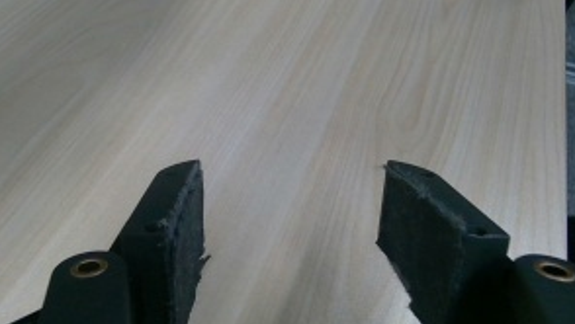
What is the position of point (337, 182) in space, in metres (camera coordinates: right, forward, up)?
(0.021, 0.188, -0.009)

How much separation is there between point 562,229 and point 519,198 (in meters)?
0.019

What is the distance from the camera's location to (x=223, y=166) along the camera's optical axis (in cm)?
18.9

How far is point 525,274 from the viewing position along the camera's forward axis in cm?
7.1

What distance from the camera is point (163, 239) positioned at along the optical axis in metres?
0.072

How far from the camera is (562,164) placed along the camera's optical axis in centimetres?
20.1

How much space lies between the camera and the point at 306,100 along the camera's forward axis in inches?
8.57

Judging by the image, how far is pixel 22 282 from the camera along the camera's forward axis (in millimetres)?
152

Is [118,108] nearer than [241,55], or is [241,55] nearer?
[118,108]

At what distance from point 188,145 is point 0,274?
3.61 inches

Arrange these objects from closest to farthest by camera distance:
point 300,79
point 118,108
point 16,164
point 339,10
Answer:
point 16,164, point 118,108, point 300,79, point 339,10

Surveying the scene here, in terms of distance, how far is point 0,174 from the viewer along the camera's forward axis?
17.9cm

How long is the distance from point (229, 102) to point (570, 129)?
1221 millimetres

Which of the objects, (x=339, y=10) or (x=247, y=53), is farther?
(x=339, y=10)

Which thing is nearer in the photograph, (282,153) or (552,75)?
(282,153)

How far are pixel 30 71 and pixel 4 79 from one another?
0.043 feet

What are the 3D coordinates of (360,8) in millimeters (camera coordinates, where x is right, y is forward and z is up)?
(45, 269, 95)

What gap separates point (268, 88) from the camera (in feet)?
0.727

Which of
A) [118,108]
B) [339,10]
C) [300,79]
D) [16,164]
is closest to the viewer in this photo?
[16,164]

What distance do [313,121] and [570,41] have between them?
1513 millimetres

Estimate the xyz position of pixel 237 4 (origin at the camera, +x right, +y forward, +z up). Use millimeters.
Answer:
(-32, 265, 99)

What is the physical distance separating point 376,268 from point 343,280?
0.014 meters

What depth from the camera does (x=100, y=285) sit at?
62 millimetres
